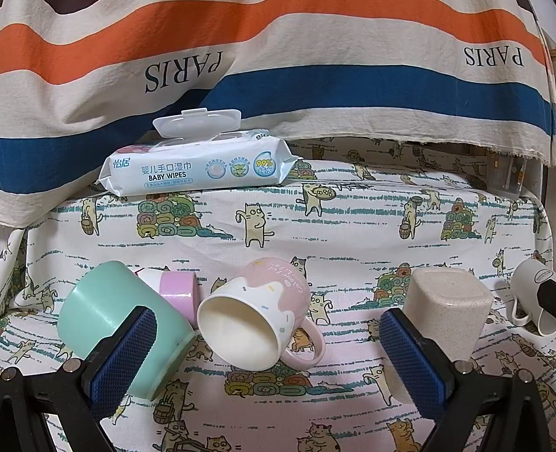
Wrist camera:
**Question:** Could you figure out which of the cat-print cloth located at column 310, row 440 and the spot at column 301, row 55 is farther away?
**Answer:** The more distant is the spot at column 301, row 55.

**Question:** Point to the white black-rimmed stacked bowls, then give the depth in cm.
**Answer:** I can't see the white black-rimmed stacked bowls here.

